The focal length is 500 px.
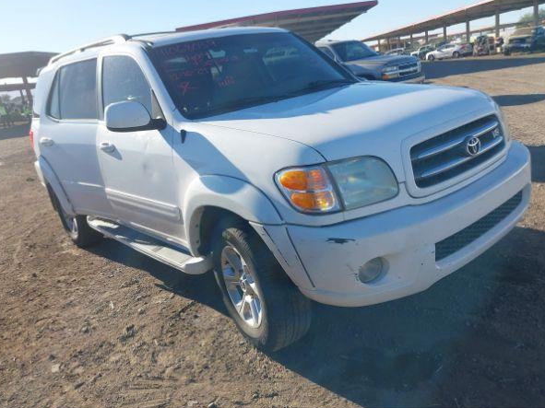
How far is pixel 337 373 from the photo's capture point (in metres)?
2.87

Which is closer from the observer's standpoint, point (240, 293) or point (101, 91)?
point (240, 293)

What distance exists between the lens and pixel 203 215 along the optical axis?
3.19m

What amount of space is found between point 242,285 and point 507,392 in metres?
1.58

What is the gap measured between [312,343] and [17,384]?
6.32 ft

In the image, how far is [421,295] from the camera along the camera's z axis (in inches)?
139

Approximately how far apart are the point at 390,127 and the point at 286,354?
1530 millimetres

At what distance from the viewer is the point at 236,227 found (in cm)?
292

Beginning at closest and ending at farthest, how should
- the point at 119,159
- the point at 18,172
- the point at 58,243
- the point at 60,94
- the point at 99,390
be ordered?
the point at 99,390, the point at 119,159, the point at 60,94, the point at 58,243, the point at 18,172

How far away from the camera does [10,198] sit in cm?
918

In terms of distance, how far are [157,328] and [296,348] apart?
1.11 m

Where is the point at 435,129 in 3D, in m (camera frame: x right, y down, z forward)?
(0.91, -0.41, 2.77)

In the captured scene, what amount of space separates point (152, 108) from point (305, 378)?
6.86 ft

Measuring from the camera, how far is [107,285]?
4.55 metres

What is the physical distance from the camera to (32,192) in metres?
9.51

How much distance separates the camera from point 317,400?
2.68 meters

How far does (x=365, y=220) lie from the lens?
252cm

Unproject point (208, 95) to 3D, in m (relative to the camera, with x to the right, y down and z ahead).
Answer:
(-0.45, -0.77, 3.53)

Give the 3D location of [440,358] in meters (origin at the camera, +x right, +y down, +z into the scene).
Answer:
(0.94, 0.87, 2.82)

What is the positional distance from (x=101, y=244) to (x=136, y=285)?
1572 mm

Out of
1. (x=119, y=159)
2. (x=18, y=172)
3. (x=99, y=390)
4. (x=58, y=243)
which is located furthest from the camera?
(x=18, y=172)

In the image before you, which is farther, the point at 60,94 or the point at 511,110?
the point at 511,110

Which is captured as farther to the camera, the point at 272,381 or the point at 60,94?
the point at 60,94
